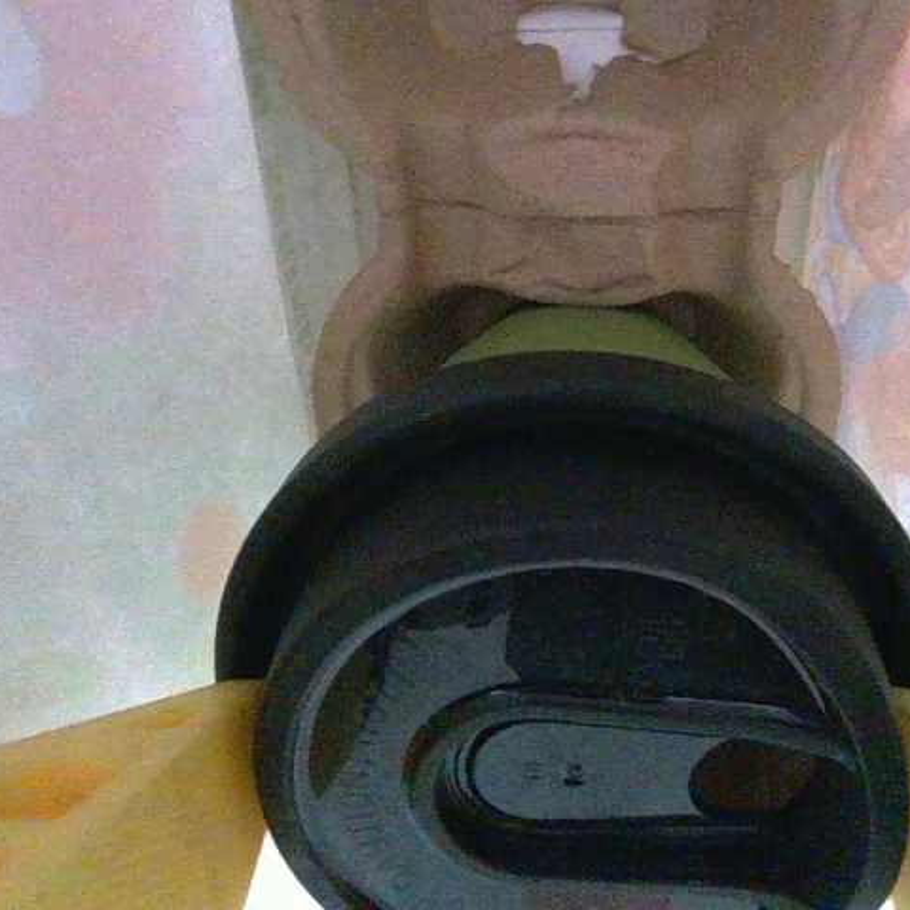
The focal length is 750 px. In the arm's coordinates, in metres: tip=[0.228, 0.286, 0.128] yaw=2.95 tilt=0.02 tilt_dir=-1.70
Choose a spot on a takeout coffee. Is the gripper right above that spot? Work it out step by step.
Takeout coffee: pixel (586, 664)
Where the gripper would land: (573, 721)
Gap right in the image ~ 0.000 m
Gap up in the image ~ 0.019 m
Image right, in the arm's axes = (cos(yaw), sin(yaw)) = (cos(2.95), sin(2.95)) = (-0.982, 0.190)
Image up, in the arm's axes = (-sin(yaw), cos(yaw)) = (-0.190, -0.982)
Move = gap right * image right + gap up * image up = 0.000 * (-0.982, 0.190) + 0.019 * (-0.190, -0.982) = (-0.004, -0.019) m
New position = tip + move = (0.228, 0.286) + (-0.004, -0.019) = (0.224, 0.267) m
Length of the move = sqrt((-0.004)**2 + (-0.019)**2) = 0.019 m
Lined up (within 0.02 m)? 0.019 < 0.02, so yes
